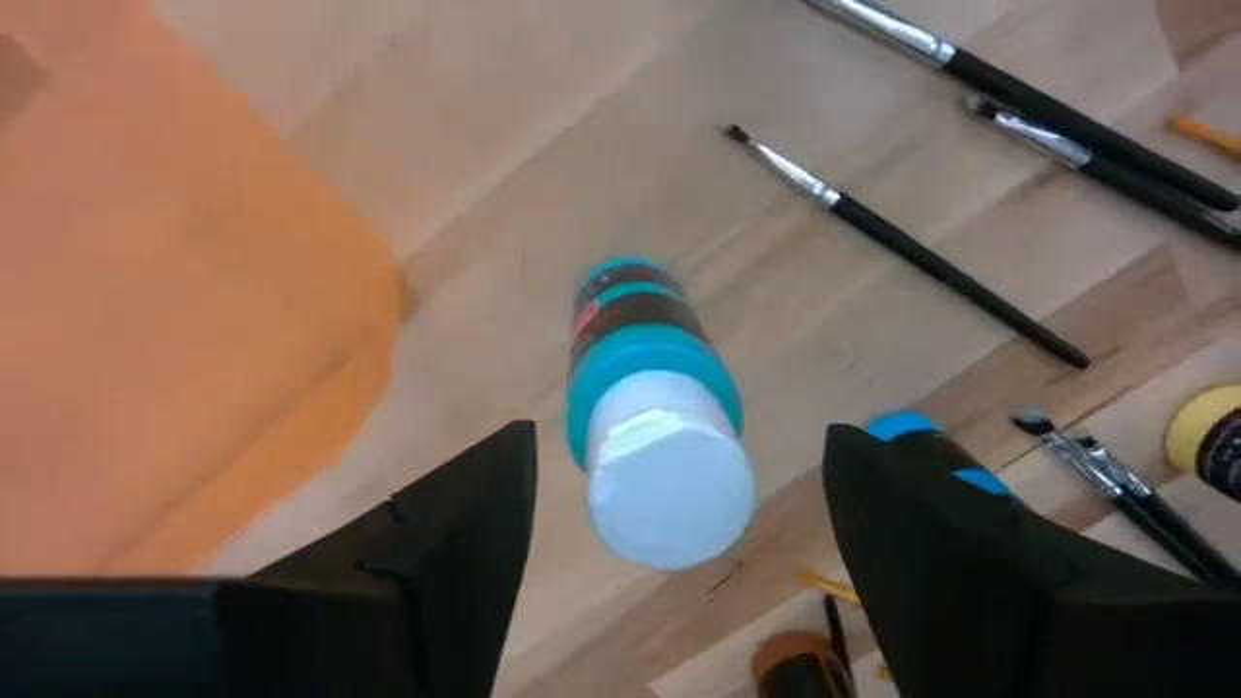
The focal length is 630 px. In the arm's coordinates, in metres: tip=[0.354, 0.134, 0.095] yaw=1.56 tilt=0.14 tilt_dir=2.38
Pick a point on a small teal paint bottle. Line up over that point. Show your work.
Small teal paint bottle: at (658, 437)
Going straight down, the gripper lands at: (682, 463)
Offset right in the picture ~ -0.006 m
Offset up in the picture ~ 0.011 m
Picture right, in the arm's axes = (cos(yaw), sin(yaw)) = (cos(1.56), sin(1.56)) = (0.011, 1.000)
Picture up, in the arm's axes = (-sin(yaw), cos(yaw)) = (-1.000, 0.011)
Move = offset right * picture right + offset up * picture up = -0.006 * (0.011, 1.000) + 0.011 * (-1.000, 0.011) = (-0.011, -0.006) m
Goal = tip + move = (0.354, 0.134) + (-0.011, -0.006) = (0.343, 0.128) m
Length of the move = sqrt((-0.011)**2 + (-0.006)**2) = 0.013 m
Already lined up (within 0.02 m)? 0.013 < 0.02, so yes
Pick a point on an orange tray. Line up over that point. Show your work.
Orange tray: at (158, 291)
Going straight down, the gripper lands at: (682, 463)
Offset right in the picture ~ -0.136 m
Offset up in the picture ~ 0.021 m
Picture right, in the arm's axes = (cos(yaw), sin(yaw)) = (cos(1.56), sin(1.56)) = (0.011, 1.000)
Picture up, in the arm's axes = (-sin(yaw), cos(yaw)) = (-1.000, 0.011)
Move = offset right * picture right + offset up * picture up = -0.136 * (0.011, 1.000) + 0.021 * (-1.000, 0.011) = (-0.022, -0.136) m
Goal = tip + move = (0.354, 0.134) + (-0.022, -0.136) = (0.332, -0.002) m
Length of the move = sqrt((-0.022)**2 + (-0.136)**2) = 0.138 m
Already lined up (within 0.02 m)? 0.138 >= 0.02, so no
